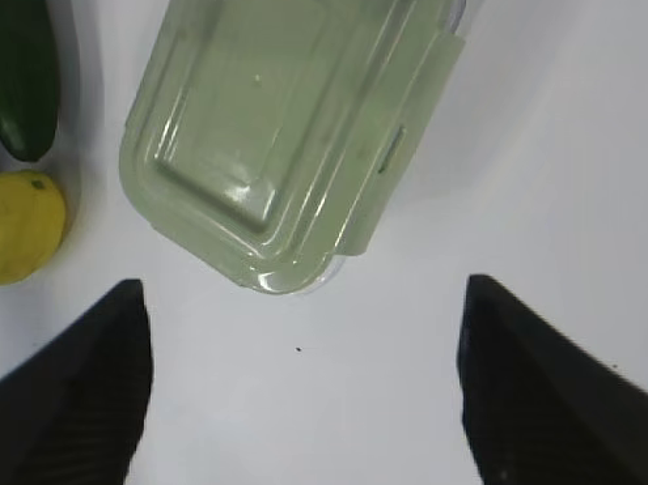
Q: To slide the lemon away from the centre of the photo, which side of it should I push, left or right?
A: Right
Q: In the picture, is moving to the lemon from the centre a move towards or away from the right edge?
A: Away from
